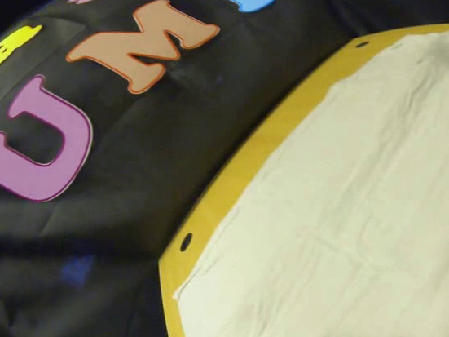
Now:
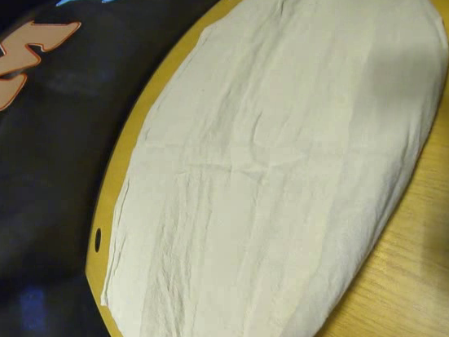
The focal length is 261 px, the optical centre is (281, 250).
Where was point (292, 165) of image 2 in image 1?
[382, 265]
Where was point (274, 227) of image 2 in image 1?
[355, 301]
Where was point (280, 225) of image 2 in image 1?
[360, 302]
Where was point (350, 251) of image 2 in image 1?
[395, 332]
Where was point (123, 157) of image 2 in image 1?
[235, 182]
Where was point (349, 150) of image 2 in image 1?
[420, 269]
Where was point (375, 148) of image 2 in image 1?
[435, 274]
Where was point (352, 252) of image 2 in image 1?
[396, 333]
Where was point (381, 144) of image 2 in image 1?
[440, 272]
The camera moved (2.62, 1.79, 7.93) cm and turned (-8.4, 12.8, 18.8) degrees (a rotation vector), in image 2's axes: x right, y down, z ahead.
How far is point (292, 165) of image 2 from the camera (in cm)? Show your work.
In image 1: (382, 265)
Lens distortion: too large to triangulate
Depth ≈ 14.4 cm
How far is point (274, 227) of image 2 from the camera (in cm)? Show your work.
In image 1: (355, 301)
Lens distortion: too large to triangulate
Depth ≈ 14.9 cm
